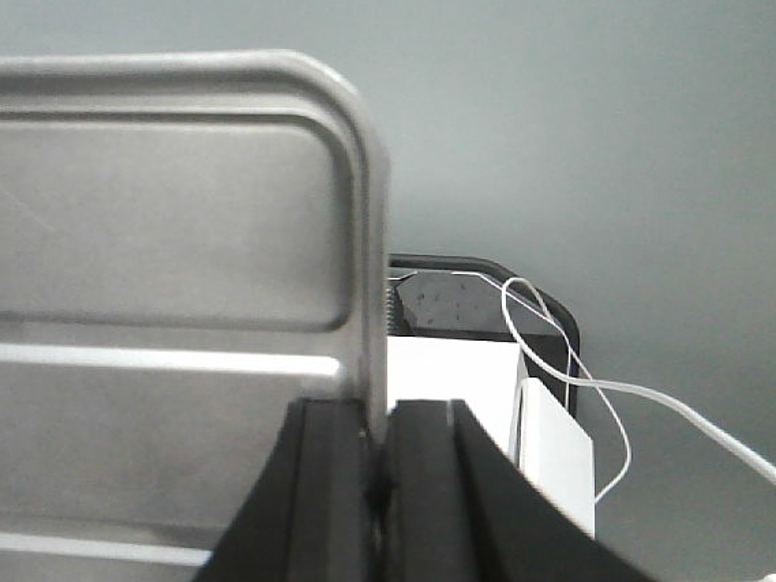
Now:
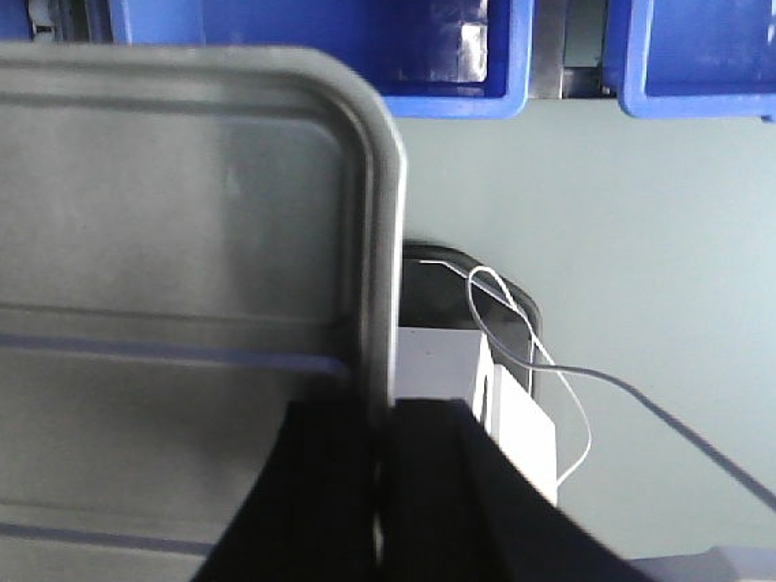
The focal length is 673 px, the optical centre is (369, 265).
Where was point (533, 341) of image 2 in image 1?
[570, 354]
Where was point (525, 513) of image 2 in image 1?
on the gripper
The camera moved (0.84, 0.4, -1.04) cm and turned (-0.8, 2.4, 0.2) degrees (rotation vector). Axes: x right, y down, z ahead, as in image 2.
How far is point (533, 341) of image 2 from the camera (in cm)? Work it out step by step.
In image 1: (570, 354)
Lens distortion: small
With the camera's turn undone = (570, 354) rotated by (0.8, -2.4, -0.2) degrees = (540, 343)
Disparity in x = 540 - 533 = 7 px, too small to triangulate
Depth ≈ 122.3 cm
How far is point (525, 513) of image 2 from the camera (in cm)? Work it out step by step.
In image 1: it moves with the camera, so can't triangulate
Depth ≈ 8.5 cm
